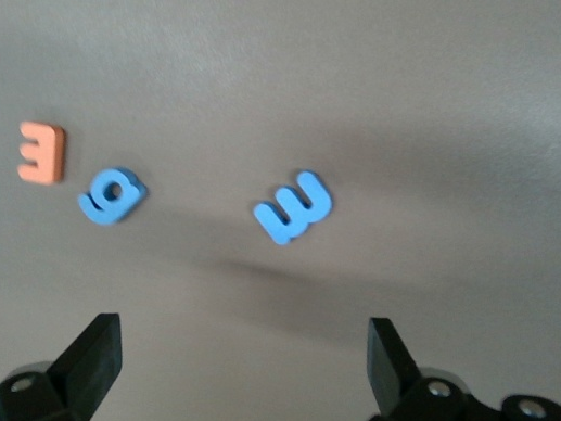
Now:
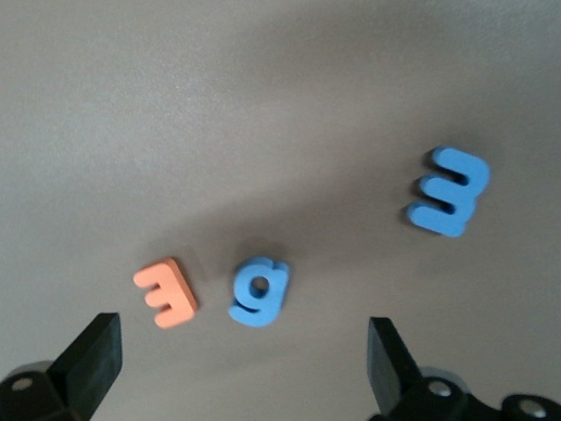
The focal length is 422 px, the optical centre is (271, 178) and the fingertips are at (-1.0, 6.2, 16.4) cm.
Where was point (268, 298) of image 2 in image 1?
[115, 205]
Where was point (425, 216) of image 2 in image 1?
[265, 214]
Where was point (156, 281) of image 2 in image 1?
[37, 138]
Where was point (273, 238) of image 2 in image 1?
[146, 162]
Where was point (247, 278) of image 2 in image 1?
[108, 179]
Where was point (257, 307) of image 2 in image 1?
[102, 206]
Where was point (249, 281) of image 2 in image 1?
[107, 182]
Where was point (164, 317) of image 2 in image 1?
[27, 171]
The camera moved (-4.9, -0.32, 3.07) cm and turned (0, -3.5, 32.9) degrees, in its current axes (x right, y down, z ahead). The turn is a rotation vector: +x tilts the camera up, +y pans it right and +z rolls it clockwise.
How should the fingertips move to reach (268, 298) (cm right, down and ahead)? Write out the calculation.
In image 1: (115, 205)
Lens distortion: small
With the camera's turn undone = (115, 205) rotated by (0, 3.5, -32.9) degrees = (181, 276)
Parallax in x = 181 − 268 = -87 px
Pixels from centre = 181 − 271 = -90 px
Depth = (focal length × move right − pixels from centre × move ahead) ÷ parallax = (422 × (-4.9) − (-90) × 3.07) ÷ (-87) = (-2067.8 − (-276.3)) ÷ (-87) = -1791.5 ÷ (-87) = 20.6 cm
Right of the camera = (x − centre x) × depth ÷ focal length = (268 − 271) × 20.6 ÷ 422 = -0.1 cm
Down from the camera = (y − centre y) × depth ÷ focal length = (298 − 178) × 20.6 ÷ 422 = 5.9 cm
From the fingertips = (right, down, depth) − fingertips = (-0.1, 5.9, 20.6) − (-1.0, 6.2, 16.4) = (0.9, -0.3, 4.2) cm
Between the fingers? no
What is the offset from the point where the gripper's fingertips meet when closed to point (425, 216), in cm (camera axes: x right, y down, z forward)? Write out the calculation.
In image 1: (265, 214)
Lens distortion: small
With the camera's turn undone = (265, 214) rotated by (0, 3.5, -32.9) degrees = (310, 204)
Parallax in x = 310 − 425 = -115 px
Pixels from centre = 310 − 271 = 39 px
Depth = (focal length × move right − pixels from centre × move ahead) ÷ parallax = (422 × (-4.9) − 39 × 3.07) ÷ (-115) = (-2067.8 − 119.73) ÷ (-115) = -2187.53 ÷ (-115) = 19.0 cm
Right of the camera = (x − centre x) × depth ÷ focal length = (425 − 271) × 19.0 ÷ 422 = 6.9 cm
Down from the camera = (y − centre y) × depth ÷ focal length = (216 − 178) × 19.0 ÷ 422 = 1.7 cm
From the fingertips = (right, down, depth) − fingertips = (6.9, 1.7, 19.0) − (-1.0, 6.2, 16.4) = (7.9, -4.5, 2.6) cm
Between the fingers? no
